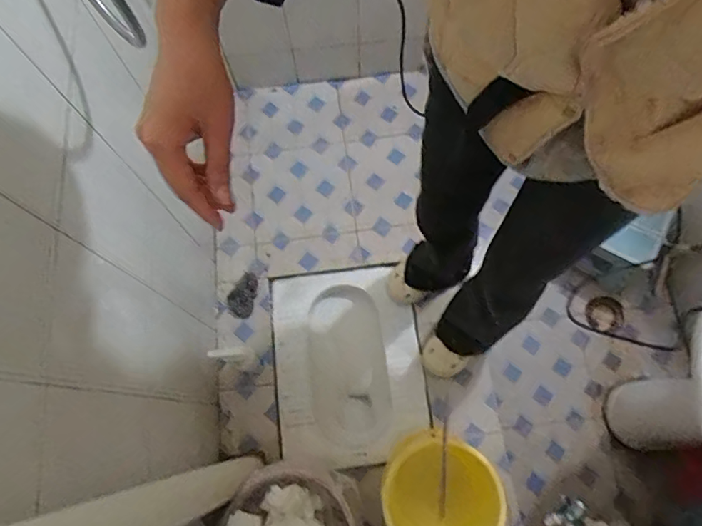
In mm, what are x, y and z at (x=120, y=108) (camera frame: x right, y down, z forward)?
(-430, -288, 925)

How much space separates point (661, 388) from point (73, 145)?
1.455 m

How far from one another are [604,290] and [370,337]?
68.6 cm

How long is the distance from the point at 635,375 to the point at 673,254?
0.343 meters

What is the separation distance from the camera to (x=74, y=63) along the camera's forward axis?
2.516ft

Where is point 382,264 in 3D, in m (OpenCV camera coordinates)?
(0.085, 0.003, 1.354)

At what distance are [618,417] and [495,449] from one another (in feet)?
1.221

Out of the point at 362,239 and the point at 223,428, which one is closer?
the point at 223,428

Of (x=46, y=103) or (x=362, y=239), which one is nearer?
(x=46, y=103)

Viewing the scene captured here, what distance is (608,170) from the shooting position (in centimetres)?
46.7

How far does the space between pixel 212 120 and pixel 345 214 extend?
3.400 feet

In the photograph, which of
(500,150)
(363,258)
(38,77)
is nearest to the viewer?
(500,150)

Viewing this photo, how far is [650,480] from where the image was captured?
1.255m

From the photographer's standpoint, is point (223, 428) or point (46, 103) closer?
point (46, 103)

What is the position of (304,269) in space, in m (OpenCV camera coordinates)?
(-0.127, 0.017, 1.351)

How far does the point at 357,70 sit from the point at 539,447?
1.171 metres

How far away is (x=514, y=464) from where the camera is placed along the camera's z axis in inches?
51.07

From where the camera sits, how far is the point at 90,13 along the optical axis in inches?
31.53

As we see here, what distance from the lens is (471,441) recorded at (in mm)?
1218

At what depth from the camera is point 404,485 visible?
1108 millimetres

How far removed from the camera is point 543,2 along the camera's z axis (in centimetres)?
26.1

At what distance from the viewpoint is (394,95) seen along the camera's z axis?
1471 mm

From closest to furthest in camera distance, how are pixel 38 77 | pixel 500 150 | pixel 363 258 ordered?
pixel 500 150 < pixel 38 77 < pixel 363 258
